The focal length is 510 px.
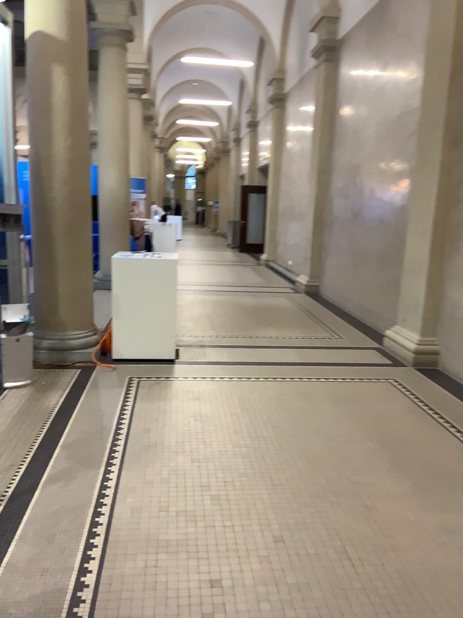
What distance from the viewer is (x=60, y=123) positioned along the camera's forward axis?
175 inches

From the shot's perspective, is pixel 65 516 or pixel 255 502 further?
pixel 255 502

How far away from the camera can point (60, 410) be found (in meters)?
3.69

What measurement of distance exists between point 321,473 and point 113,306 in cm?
264

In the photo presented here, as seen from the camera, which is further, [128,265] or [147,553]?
[128,265]

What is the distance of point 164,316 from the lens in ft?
15.9

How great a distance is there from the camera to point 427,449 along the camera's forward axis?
3322mm

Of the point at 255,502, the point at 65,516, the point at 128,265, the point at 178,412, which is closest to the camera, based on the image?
the point at 65,516

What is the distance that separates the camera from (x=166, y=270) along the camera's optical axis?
474cm

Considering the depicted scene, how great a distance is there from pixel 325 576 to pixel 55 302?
346cm

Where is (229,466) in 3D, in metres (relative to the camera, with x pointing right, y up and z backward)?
(-0.01, -0.96, -3.00)

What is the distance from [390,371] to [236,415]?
6.08ft

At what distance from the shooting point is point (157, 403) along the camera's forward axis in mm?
3918

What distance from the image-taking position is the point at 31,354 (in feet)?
14.2

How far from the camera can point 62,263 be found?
4.66m

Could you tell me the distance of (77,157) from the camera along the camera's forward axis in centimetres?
455

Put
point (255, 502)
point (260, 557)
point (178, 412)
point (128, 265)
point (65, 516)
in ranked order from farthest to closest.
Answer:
point (128, 265) → point (178, 412) → point (255, 502) → point (65, 516) → point (260, 557)

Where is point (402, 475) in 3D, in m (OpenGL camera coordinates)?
(1.00, -1.01, -2.98)

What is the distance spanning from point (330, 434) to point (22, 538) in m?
2.03

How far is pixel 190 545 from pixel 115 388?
6.77 feet

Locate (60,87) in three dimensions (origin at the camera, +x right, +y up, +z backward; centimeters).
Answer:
(-147, 186, -442)

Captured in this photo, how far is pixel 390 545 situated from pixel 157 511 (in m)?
1.12
